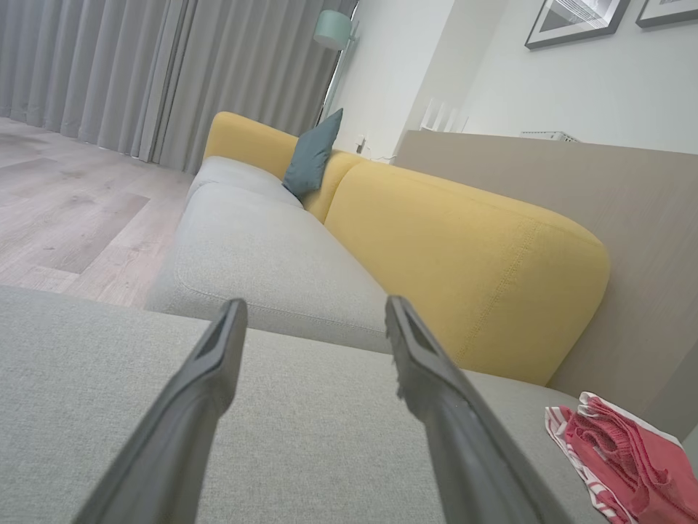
### The garment at x=626, y=458 — depth?
around 0.39 meters

### For this photo, is the point at x=210, y=186 or the point at x=167, y=216 closer to the camera?
the point at x=210, y=186

### Of the two, the point at x=309, y=398 and the point at x=658, y=57, which is closest to the camera?
the point at x=309, y=398

### From where this photo was taken, how far away is the point at x=499, y=26?
around 1.91 meters

### please estimate depth for the point at x=523, y=72
around 1.68 meters

### What distance is the point at x=326, y=220 from the camera at?
around 1.72 meters

### Please give distance of the garment at x=626, y=458 from the point at x=326, y=220.
around 1.44 meters

